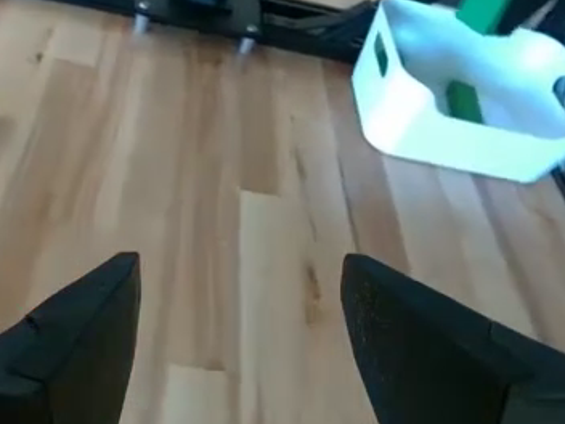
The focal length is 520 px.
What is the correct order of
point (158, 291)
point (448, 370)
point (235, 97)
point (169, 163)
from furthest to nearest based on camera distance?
point (235, 97) > point (169, 163) > point (158, 291) > point (448, 370)

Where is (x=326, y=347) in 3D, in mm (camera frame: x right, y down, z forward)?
(26, 85, 339)

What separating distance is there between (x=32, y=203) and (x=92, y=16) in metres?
0.234

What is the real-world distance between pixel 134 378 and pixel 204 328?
0.053 metres

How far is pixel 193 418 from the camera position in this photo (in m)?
0.284

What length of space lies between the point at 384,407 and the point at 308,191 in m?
0.328

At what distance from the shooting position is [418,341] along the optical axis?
0.084 m

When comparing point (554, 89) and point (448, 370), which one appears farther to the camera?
point (554, 89)

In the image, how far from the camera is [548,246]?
470 mm

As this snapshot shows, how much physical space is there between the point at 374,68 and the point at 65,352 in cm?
45.8

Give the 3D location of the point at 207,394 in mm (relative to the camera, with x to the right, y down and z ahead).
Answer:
(-43, 103, 295)

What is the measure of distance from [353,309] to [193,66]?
41.1 centimetres

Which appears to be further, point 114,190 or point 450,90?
point 450,90

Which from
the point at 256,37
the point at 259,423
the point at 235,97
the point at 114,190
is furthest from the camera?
the point at 256,37

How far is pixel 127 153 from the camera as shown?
0.383 m

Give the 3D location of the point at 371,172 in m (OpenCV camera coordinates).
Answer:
(0.074, -0.034, 0.458)

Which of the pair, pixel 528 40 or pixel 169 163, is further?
pixel 528 40

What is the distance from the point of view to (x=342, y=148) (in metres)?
0.467

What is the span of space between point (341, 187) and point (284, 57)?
0.173 metres

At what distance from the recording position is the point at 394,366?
0.091 m

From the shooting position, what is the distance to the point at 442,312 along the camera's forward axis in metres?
0.085

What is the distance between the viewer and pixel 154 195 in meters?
0.368

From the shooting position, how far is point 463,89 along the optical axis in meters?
0.562
